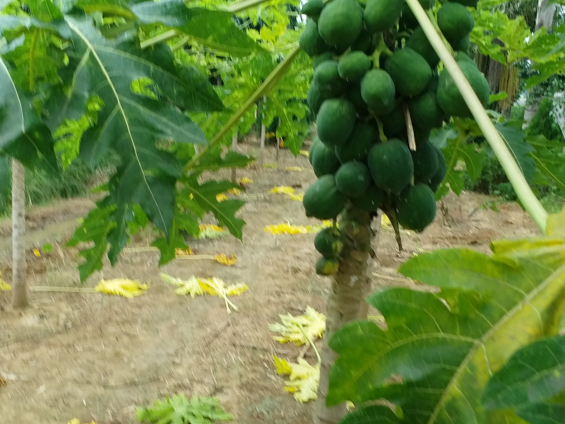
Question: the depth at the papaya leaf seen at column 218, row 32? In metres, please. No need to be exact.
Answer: 1.6

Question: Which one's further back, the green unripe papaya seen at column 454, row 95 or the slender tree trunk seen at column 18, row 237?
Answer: slender tree trunk

